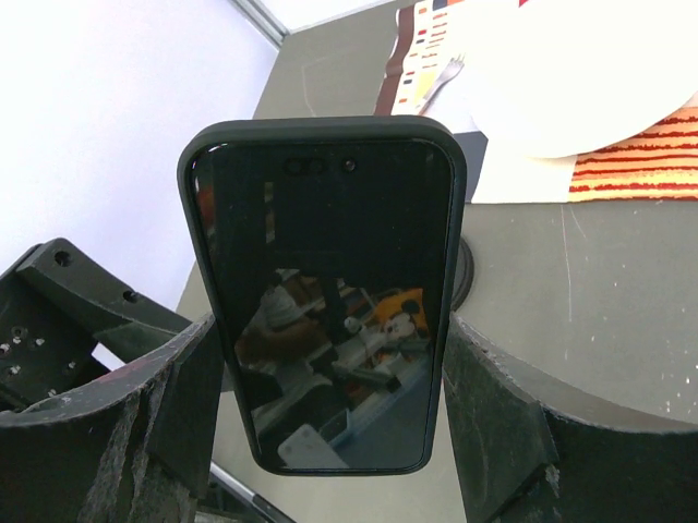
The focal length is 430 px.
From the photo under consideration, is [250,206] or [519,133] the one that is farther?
[519,133]

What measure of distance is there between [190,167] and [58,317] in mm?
129

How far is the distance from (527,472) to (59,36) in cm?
75.2

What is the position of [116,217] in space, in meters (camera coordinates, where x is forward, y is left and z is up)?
(0.664, 0.364, 0.075)

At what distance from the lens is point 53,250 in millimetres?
186

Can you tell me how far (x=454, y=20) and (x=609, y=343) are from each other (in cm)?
43.8

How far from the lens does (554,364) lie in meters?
0.346

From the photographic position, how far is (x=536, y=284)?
37.7 cm

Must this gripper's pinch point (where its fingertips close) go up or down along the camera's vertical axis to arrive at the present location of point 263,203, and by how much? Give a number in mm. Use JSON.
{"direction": "up", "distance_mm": 37}

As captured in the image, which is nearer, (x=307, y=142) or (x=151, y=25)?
(x=307, y=142)

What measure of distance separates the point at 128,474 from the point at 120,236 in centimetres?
68.5

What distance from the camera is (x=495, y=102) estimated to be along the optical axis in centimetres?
43.0

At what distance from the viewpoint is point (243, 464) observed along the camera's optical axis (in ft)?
1.655

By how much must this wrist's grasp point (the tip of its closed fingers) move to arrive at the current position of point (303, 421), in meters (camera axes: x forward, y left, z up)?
(0.011, 0.013, -0.038)

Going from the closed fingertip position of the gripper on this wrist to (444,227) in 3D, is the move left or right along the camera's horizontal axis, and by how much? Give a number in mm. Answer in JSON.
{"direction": "right", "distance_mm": 30}

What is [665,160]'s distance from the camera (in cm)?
34.2

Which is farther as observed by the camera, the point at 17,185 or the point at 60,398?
the point at 17,185

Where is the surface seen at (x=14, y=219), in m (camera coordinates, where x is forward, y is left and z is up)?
(0.570, 0.451, 0.062)

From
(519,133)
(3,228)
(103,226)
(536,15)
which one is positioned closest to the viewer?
(519,133)

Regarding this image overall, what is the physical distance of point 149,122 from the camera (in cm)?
68.4

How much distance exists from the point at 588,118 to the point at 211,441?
403mm

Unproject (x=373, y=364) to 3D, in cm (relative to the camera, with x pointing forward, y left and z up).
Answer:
(14.4, -0.8, -3.3)

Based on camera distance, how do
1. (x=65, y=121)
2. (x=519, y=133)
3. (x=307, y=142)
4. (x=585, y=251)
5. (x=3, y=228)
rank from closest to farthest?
(x=307, y=142), (x=585, y=251), (x=519, y=133), (x=3, y=228), (x=65, y=121)

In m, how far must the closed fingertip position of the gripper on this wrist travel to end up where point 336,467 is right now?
0.069

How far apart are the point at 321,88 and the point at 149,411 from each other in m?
0.670

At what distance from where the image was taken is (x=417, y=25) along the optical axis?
584 millimetres

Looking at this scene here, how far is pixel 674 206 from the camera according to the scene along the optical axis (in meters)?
0.334
